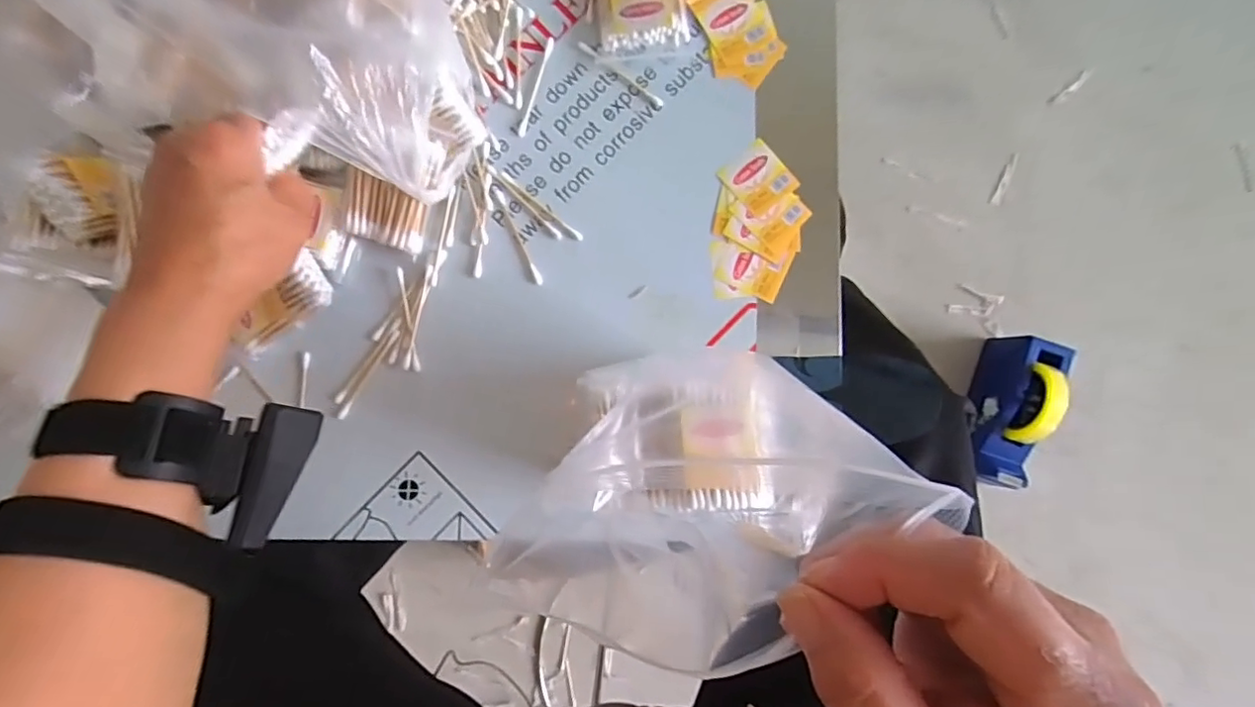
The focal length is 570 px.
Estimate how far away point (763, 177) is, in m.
0.395
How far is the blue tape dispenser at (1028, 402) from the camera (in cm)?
78.4
